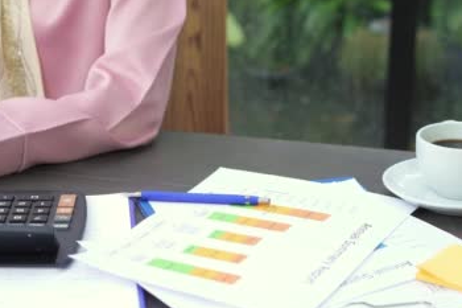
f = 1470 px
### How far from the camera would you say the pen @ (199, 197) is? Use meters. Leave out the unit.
1.372

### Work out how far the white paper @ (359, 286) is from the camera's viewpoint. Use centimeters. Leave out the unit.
120.3

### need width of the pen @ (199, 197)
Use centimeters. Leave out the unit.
0.9

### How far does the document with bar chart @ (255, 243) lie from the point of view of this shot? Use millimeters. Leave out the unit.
1274

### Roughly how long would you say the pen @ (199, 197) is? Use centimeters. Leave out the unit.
13.2

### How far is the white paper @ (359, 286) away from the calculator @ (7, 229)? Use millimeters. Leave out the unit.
302

